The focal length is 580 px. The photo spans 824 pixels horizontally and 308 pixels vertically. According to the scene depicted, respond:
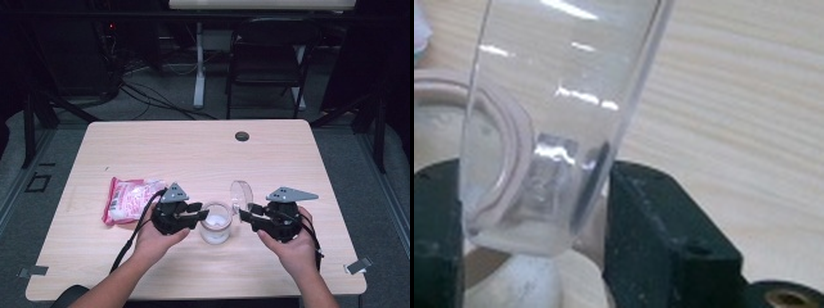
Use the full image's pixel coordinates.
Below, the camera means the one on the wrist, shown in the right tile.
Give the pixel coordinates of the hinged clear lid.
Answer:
(584, 38)

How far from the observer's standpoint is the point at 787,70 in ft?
1.034

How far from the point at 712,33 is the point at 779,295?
273mm

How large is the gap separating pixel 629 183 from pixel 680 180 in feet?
0.585

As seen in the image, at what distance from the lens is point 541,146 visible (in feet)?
0.281

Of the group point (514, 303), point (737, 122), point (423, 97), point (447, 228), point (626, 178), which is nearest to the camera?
point (447, 228)

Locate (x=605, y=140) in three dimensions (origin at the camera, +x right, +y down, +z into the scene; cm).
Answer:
(-0.2, -0.2, 8.7)

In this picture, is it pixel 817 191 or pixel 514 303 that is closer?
pixel 514 303

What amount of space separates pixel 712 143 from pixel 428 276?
22.7 centimetres

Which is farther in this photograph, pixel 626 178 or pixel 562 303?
pixel 562 303

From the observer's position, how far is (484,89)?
0.084 meters

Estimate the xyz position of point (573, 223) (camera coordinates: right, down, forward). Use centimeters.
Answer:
(-0.7, 1.1, 9.0)

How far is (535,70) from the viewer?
0.276 ft

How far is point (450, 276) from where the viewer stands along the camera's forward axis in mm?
71

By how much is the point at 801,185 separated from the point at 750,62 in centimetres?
7.8

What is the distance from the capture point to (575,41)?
0.276ft

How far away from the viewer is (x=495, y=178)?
0.283 ft

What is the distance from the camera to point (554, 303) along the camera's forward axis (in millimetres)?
224
